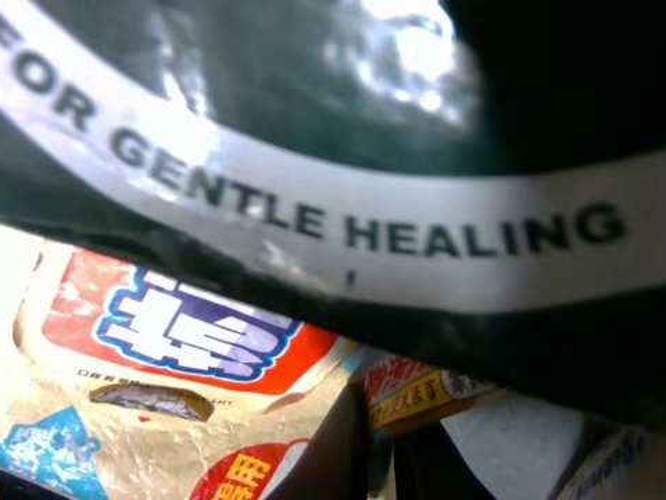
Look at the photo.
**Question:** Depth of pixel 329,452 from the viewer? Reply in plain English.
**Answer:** I'd say 6.8cm.

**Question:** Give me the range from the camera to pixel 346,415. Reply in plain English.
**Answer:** 7.9cm or so.

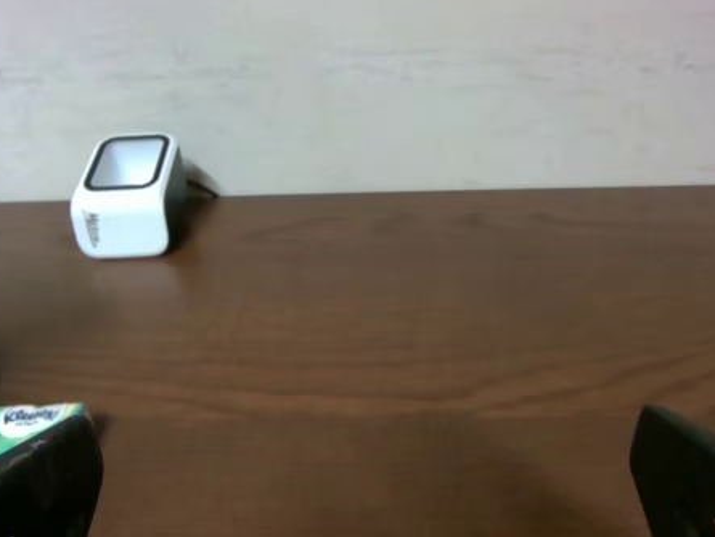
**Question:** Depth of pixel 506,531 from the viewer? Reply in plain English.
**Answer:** I'd say 24.8cm.

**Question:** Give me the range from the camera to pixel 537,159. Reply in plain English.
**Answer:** 57.4cm or so.

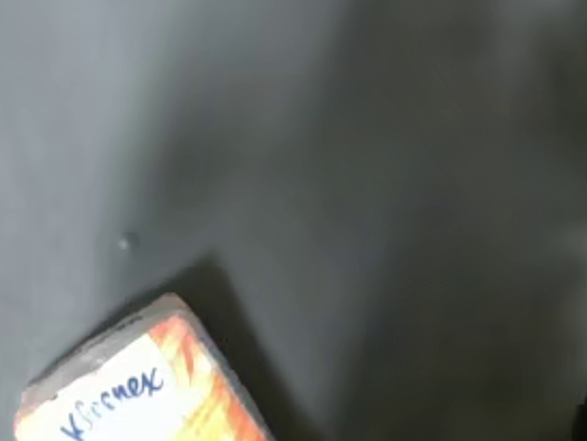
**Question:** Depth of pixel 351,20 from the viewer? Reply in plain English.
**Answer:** I'd say 22.2cm.

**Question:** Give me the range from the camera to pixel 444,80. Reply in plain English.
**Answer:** 23.5cm or so.

